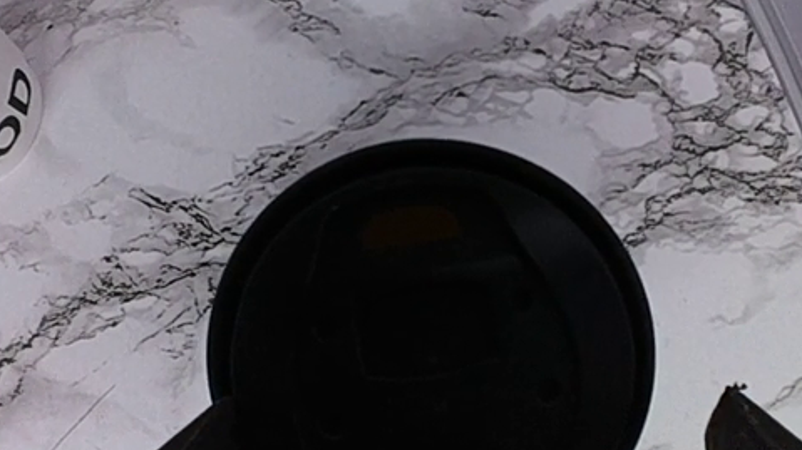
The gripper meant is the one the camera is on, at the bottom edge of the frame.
What is the depth value of the black lid seen at x=432, y=335 (mm)?

96

Where does the black lid seen at x=432, y=335 lie vertically with respect to the gripper's line of approach, according to the wrist camera (mm)?

up by 16

